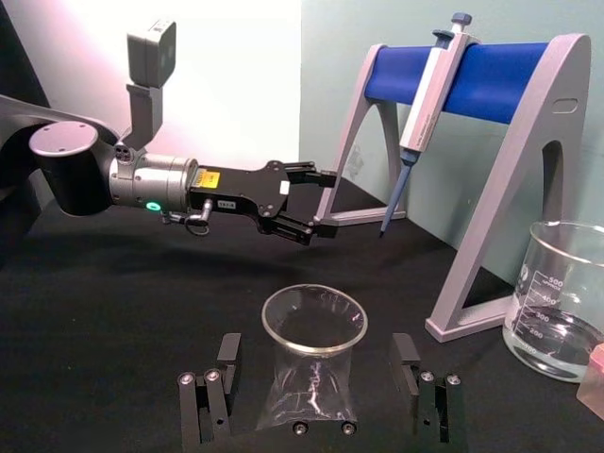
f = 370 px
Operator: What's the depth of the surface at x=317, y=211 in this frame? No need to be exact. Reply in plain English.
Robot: The surface at x=317, y=211 lies at roughly 61 centimetres from the camera.
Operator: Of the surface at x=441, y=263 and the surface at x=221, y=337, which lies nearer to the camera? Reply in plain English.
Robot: Of the surface at x=441, y=263 and the surface at x=221, y=337, the lower depth value goes to the surface at x=221, y=337.
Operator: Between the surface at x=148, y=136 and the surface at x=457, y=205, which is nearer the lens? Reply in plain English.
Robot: Comparing the surface at x=457, y=205 with the surface at x=148, y=136, the nearer to the camera is the surface at x=148, y=136.
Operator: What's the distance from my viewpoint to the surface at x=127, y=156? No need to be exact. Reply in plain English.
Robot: The distance from the camera to the surface at x=127, y=156 is 35 centimetres.
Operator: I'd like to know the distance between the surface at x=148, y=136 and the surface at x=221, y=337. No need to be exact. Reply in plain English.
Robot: The actual distance between the surface at x=148, y=136 and the surface at x=221, y=337 is close to 20 centimetres.
